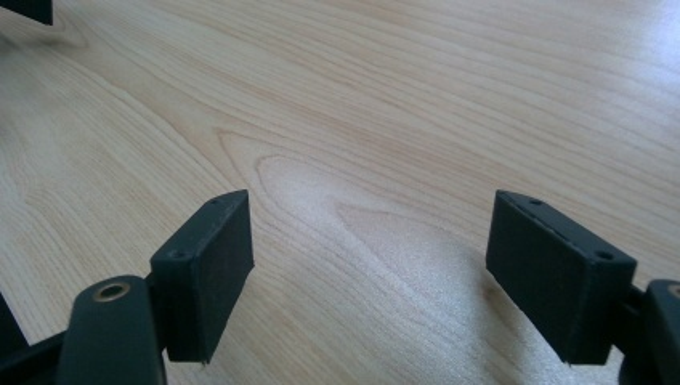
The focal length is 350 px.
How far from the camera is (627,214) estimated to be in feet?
0.372

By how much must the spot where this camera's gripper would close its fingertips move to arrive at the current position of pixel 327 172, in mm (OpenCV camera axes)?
(-13, -14, 27)

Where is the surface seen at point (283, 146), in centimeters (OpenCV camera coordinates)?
(-2.4, -2.0, 15.1)

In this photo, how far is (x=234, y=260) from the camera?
8.6 cm

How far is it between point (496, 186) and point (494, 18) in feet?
0.363

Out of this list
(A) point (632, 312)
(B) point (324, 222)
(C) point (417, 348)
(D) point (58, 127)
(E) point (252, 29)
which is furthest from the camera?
(E) point (252, 29)

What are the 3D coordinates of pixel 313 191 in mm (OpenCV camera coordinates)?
(-10, 0, 135)

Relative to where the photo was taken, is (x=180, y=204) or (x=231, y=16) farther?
(x=231, y=16)

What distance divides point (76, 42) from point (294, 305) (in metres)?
0.241

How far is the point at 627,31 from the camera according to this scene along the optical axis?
16.4 centimetres

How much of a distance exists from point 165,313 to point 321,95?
0.409ft

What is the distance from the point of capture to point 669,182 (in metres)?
0.118

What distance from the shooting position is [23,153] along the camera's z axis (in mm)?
171

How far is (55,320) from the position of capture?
118 mm

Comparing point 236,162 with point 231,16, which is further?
point 231,16

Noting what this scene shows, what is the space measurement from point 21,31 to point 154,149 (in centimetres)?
19.4

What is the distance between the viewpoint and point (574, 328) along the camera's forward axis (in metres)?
0.063

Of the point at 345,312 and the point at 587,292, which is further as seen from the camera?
the point at 345,312

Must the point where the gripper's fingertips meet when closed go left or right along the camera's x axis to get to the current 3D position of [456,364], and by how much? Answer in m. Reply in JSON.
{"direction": "right", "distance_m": 0.023}

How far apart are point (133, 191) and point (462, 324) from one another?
0.449 ft

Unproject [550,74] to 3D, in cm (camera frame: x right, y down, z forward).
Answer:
(9.5, -5.3, 15.5)

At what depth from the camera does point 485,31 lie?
0.178 meters

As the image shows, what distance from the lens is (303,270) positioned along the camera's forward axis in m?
0.117

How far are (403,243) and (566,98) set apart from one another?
97 millimetres

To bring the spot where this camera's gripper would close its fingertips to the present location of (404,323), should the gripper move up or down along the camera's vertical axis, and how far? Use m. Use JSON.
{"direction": "down", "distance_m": 0.032}

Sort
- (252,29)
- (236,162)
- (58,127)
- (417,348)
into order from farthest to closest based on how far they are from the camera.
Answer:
(252,29)
(58,127)
(236,162)
(417,348)

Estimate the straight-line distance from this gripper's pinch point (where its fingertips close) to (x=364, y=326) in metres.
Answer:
0.035
